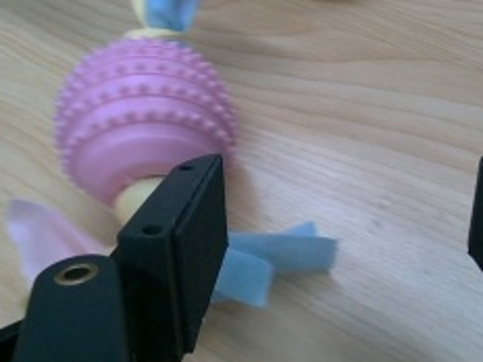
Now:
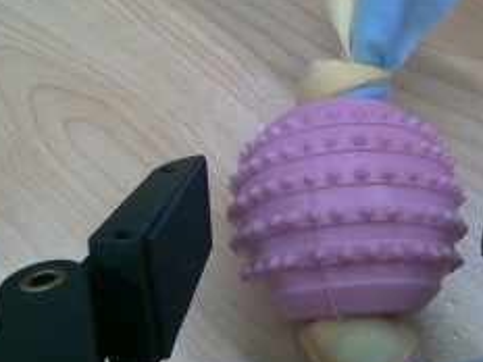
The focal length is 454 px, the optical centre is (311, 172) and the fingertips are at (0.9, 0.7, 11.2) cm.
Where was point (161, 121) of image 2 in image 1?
[41, 122]
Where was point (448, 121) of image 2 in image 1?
[264, 80]
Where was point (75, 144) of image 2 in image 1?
out of view
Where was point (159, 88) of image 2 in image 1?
[40, 100]
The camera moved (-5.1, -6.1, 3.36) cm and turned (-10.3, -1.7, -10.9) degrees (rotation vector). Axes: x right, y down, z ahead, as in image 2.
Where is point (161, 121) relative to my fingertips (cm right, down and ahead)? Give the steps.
Match in image 1: (41, 122)
Lens distortion: small
Without the rotation = (41, 122) rotated by (10.3, 1.7, 10.9) degrees = (69, -13)
Parallax in y = -13 − 121 = -134 px
Pixels from centre = -13 − 172 = -185 px
Depth = (focal length × move down − pixels from centre × move ahead) ÷ parallax = (454 × (-6.1) − (-185) × 3.36) ÷ (-134) = (-2769.4 − (-621.6)) ÷ (-134) = -2147.8 ÷ (-134) = 16.0 cm
Right of the camera = (x − centre x) × depth ÷ focal length = (161 − 311) × 16.0 ÷ 454 = -5.3 cm
Down from the camera = (y − centre y) × depth ÷ focal length = (121 − 172) × 16.0 ÷ 454 = -1.8 cm
Offset = (right, down, depth) − fingertips = (-5.3, -1.8, 16.0) − (0.9, 0.7, 11.2) = (-6.2, -2.5, 4.8) cm
If I closed now, would that point be between the fingertips? no
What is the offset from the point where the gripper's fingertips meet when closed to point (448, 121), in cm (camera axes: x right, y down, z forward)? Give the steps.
Match in image 1: (264, 80)
Lens distortion: small
Without the rotation = (264, 80) rotated by (10.3, 1.7, 10.9) degrees = (303, -15)
Parallax in x = 303 − 448 = -145 px
Pixels from centre = 303 − 311 = -8 px
Depth = (focal length × move right − pixels from centre × move ahead) ÷ parallax = (454 × (-5.1) − (-8) × 3.36) ÷ (-145) = (-2315.4 − (-26.88)) ÷ (-145) = -2288.52 ÷ (-145) = 15.8 cm
Right of the camera = (x − centre x) × depth ÷ focal length = (448 − 311) × 15.8 ÷ 454 = 4.8 cm
Down from the camera = (y − centre y) × depth ÷ focal length = (121 − 172) × 15.8 ÷ 454 = -1.8 cm
Offset = (right, down, depth) − fingertips = (4.8, -1.8, 15.8) − (0.9, 0.7, 11.2) = (3.9, -2.5, 4.6) cm
If I closed now, would that point be between the fingertips? no
